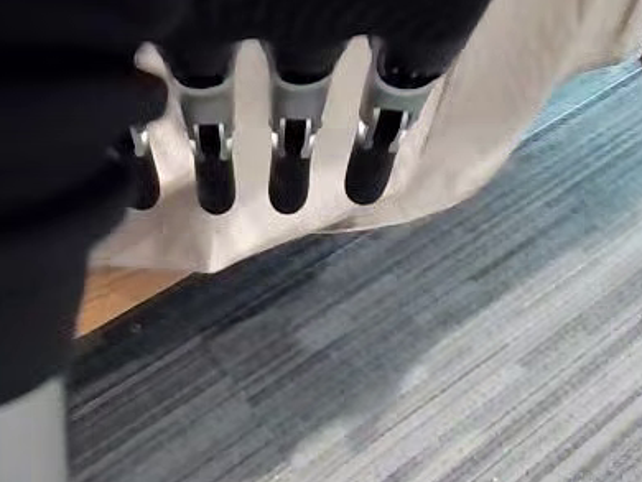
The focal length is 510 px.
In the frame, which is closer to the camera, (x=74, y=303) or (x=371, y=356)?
(x=74, y=303)

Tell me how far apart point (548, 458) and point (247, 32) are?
67.1 centimetres

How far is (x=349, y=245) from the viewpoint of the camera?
80.8cm

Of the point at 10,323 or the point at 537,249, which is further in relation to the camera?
the point at 537,249

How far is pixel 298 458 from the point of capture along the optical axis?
597mm

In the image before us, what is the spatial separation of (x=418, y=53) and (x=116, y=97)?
6.1 cm

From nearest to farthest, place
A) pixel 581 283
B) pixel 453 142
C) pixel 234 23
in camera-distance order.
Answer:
1. pixel 234 23
2. pixel 453 142
3. pixel 581 283

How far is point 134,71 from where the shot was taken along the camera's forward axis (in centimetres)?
7.0

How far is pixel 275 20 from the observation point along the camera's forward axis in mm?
80

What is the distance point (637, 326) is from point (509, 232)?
0.217 meters

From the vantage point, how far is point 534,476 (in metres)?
0.599

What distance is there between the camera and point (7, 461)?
0.070 m

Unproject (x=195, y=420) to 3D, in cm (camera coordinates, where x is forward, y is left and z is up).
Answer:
(61.9, 15.9, -22.7)

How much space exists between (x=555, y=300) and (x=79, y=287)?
2.570 feet

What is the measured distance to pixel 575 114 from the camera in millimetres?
1006

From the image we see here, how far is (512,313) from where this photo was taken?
0.741 m

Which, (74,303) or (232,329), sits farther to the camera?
(232,329)

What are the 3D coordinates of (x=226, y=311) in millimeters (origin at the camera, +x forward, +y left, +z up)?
(725, 136, -102)

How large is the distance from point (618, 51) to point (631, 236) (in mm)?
352

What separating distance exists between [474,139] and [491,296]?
295 millimetres

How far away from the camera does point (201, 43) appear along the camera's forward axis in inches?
3.28

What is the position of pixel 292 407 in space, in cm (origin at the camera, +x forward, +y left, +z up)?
(63.7, 3.6, -21.3)

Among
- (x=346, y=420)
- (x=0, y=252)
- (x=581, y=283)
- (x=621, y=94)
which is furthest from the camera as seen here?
(x=621, y=94)
